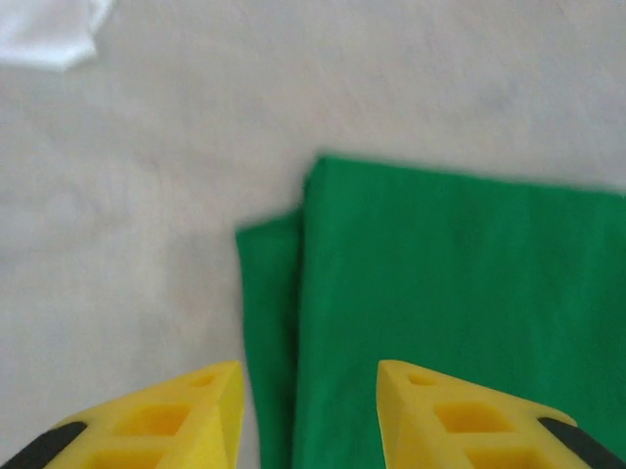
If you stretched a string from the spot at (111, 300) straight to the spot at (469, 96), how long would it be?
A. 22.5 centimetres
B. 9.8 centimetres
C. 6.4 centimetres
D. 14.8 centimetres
A.
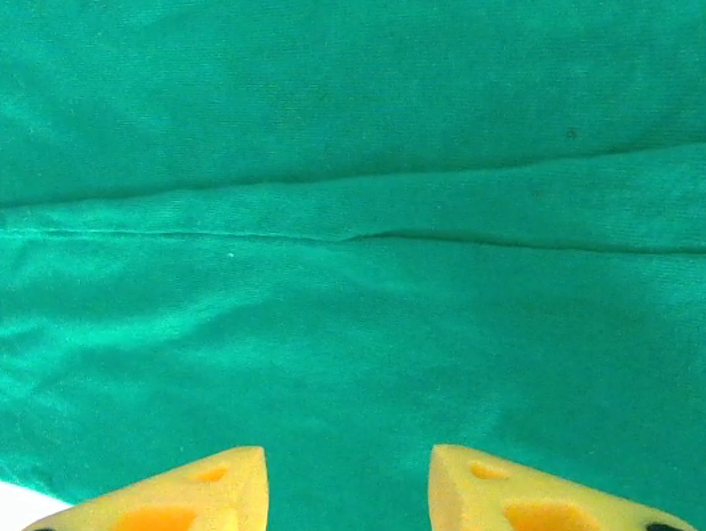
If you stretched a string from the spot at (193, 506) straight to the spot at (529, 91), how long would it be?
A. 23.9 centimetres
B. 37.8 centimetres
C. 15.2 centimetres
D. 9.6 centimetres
D.
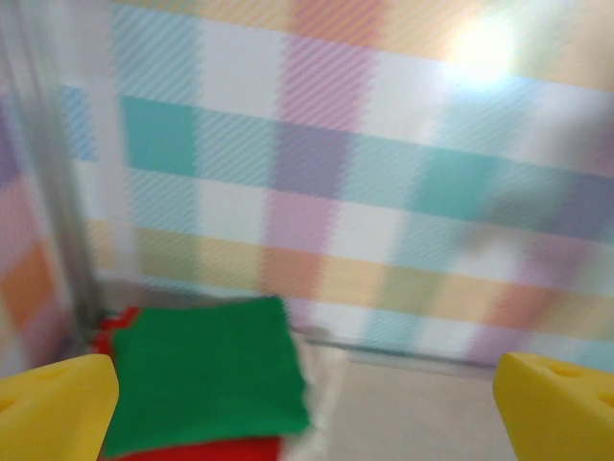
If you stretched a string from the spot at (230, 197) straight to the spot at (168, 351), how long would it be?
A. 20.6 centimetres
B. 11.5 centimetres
A.
